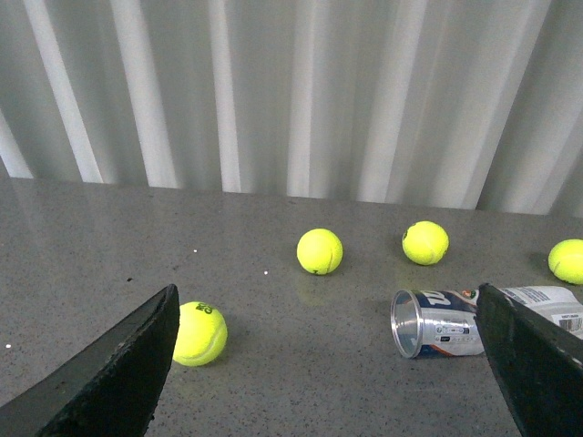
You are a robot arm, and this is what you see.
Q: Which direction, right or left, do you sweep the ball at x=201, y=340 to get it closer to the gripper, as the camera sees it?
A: right
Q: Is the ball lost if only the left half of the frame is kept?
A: no
